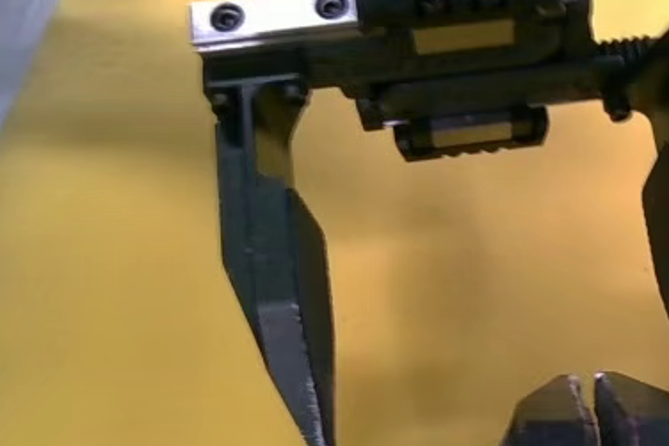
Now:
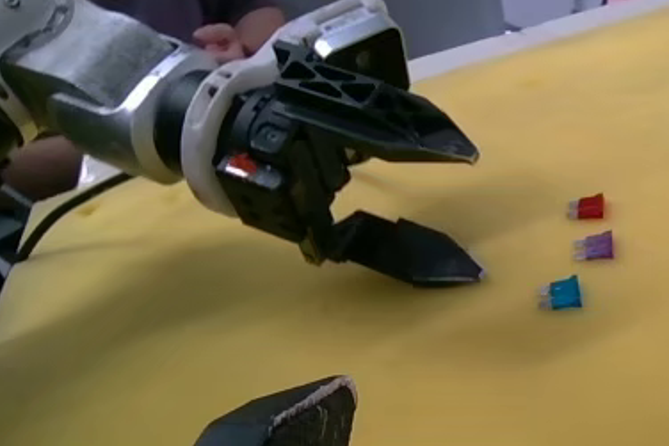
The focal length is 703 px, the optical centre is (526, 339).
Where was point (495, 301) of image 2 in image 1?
hidden
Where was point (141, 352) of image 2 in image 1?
hidden
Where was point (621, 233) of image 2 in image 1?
out of view
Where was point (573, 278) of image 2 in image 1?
out of view
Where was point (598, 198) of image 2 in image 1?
out of view
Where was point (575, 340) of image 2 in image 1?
out of view
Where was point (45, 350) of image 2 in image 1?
out of view
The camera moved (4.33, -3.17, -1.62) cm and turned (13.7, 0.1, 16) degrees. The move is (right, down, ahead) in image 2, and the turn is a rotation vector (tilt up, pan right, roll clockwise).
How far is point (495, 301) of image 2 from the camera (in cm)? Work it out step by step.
Match in image 1: hidden, so can't triangulate
Estimated depth ≈ 31.3 cm
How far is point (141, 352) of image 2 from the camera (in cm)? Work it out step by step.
Match in image 1: hidden, so can't triangulate
Estimated depth ≈ 32.5 cm
